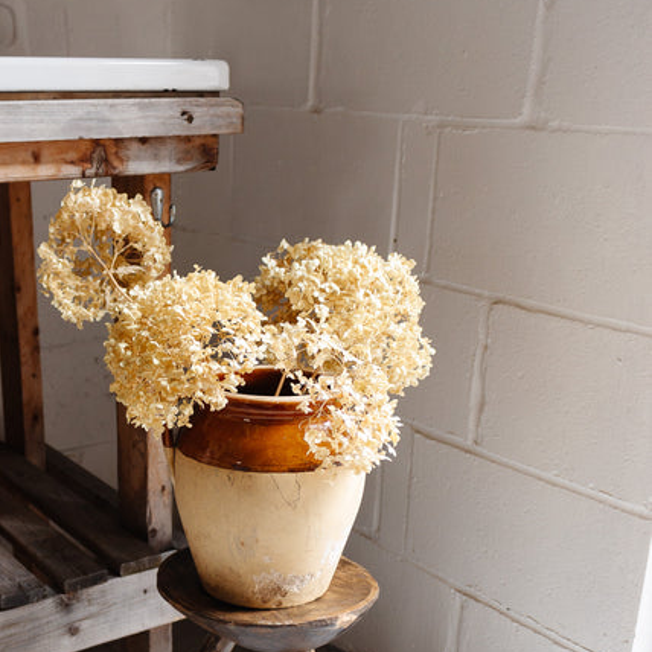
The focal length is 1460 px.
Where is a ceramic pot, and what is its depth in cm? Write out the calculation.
Pixel: (262, 498)
Edge pixels: (235, 395), (287, 605)
Size in the image = sqrt((287 - 235)^2 + (605 - 395)^2) = 216 px
Real size ≈ 21.2 cm
Depth = focal length * real size / size in the image = 1460 * 21.2 / 216 = 143.3 cm
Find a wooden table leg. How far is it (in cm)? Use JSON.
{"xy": [145, 520], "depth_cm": 180.3}
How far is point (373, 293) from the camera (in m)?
1.42
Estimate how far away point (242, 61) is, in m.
2.09
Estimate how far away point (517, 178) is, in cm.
169.2
